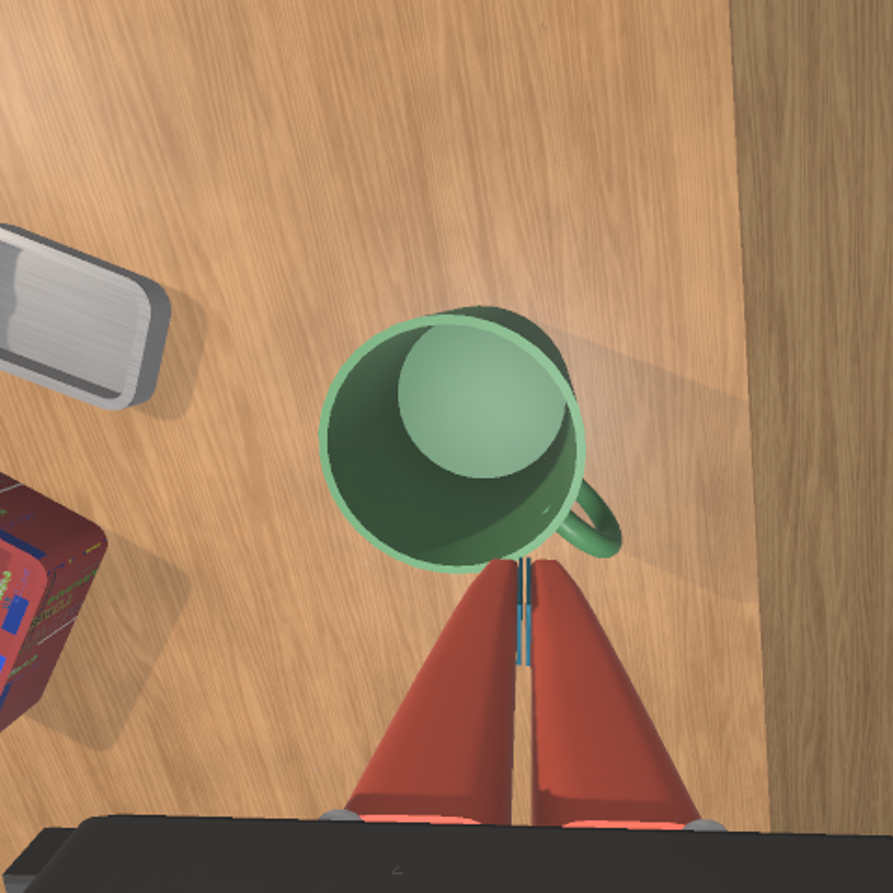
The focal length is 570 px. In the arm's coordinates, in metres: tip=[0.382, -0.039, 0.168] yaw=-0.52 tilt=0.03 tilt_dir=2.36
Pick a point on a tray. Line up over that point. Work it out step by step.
Tray: pixel (54, 315)
Going straight down, the gripper lands at: (534, 419)
Error right in the image ≈ -0.239 m
Error up in the image ≈ 0.047 m
Image right, in the arm's axes = (cos(yaw), sin(yaw)) = (cos(-0.52), sin(-0.52)) = (0.868, -0.497)
Image up, in the arm's axes = (-sin(yaw), cos(yaw)) = (0.497, 0.868)
Move = error right * image right + error up * image up = -0.239 * (0.868, -0.497) + 0.047 * (0.497, 0.868) = (-0.184, 0.160) m
Goal = tip + move = (0.382, -0.039) + (-0.184, 0.160) = (0.198, 0.121) m
Distance to move = sqrt((-0.184)^2 + 0.160^2) = 0.244 m
Lined up before the move (within 0.02 m)? 0.244 >= 0.02, so no
